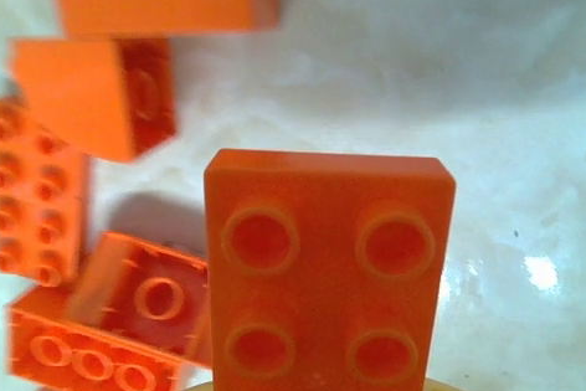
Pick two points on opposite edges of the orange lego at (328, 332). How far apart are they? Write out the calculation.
Real span ≈ 3.2 cm
Endpoints: (212, 332), (431, 332)
Apparent span = 431 − 212 = 219 px
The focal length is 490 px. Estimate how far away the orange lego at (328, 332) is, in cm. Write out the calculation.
Distance = focal length × real span / apparent span = 490 × 3.2 / 219 = 7.2 cm
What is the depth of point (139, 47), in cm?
13.1
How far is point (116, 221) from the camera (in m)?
0.173
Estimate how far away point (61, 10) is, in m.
0.115
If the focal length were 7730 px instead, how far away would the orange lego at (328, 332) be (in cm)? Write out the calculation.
Distance = focal length × real span / apparent span = 7730 × 3.2 / 219 = 112.9 cm
